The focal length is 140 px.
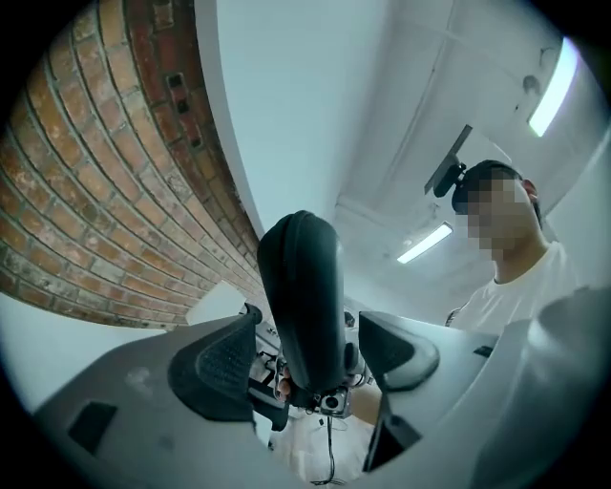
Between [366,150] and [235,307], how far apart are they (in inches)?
81.49

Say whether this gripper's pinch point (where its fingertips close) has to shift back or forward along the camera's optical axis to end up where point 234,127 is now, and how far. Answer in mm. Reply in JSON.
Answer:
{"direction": "forward", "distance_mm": 176}

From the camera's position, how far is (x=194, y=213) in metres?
0.443

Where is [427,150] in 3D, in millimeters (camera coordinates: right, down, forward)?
(1390, -1097, 1237)

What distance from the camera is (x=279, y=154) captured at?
19.74 inches

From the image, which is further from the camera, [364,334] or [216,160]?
[216,160]

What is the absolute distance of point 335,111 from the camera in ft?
2.164

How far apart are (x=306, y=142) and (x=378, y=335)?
0.772 m

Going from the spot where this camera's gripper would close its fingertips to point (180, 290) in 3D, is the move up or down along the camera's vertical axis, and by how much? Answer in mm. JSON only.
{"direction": "down", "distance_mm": 162}

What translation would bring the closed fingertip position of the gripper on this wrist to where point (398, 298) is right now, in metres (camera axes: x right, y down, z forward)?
(2.531, 1.507, 3.464)

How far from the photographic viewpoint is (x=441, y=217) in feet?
5.544

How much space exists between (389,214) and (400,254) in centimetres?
80.4

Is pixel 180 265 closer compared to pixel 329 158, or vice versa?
pixel 180 265

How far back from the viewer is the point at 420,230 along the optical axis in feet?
6.193

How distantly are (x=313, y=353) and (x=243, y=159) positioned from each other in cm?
48.1

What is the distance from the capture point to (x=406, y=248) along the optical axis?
2.158 m

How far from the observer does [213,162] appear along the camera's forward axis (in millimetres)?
409

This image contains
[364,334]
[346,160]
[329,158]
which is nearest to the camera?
[364,334]

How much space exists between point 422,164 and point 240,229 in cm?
211.0

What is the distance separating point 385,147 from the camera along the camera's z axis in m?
1.438

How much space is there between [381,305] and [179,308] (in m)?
5.117

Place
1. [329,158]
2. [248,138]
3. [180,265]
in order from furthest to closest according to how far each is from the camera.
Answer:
[329,158] > [180,265] > [248,138]

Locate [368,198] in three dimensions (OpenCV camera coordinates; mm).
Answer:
(956, -724, 2151)

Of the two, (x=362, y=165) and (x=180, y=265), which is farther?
(x=362, y=165)

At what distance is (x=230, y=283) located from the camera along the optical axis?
2.904ft

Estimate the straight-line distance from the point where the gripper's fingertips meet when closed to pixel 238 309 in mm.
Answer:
461

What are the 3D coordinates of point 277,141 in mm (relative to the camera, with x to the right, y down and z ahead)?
(-114, -367, 452)
